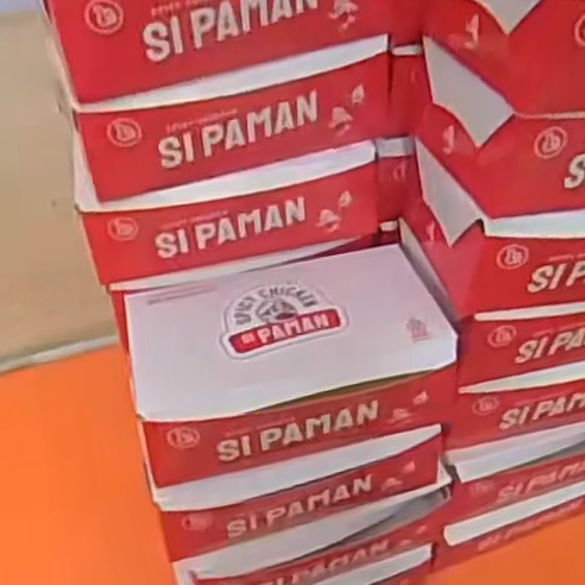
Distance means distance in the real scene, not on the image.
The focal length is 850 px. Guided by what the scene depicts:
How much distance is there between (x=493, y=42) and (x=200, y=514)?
308mm

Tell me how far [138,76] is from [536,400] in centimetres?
32.4

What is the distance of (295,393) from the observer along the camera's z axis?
1.512ft

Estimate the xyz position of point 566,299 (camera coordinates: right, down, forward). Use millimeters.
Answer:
(161, 4, 489)

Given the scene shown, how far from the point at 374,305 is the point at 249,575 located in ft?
0.662

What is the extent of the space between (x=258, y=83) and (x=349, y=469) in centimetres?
23.2

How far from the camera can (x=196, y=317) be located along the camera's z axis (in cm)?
50.4

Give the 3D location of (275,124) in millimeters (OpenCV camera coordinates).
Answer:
(-8, -94, 480)

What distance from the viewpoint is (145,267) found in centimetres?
52.3

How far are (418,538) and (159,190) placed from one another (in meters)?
0.303

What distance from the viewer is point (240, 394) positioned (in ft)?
1.509

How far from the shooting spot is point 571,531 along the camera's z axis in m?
0.942

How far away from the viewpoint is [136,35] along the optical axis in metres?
0.422

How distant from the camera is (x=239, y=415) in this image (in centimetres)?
46.1

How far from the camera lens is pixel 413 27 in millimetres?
488

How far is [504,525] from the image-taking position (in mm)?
633

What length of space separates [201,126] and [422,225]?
15.2cm

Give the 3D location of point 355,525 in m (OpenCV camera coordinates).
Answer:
(0.041, 0.150, 0.547)
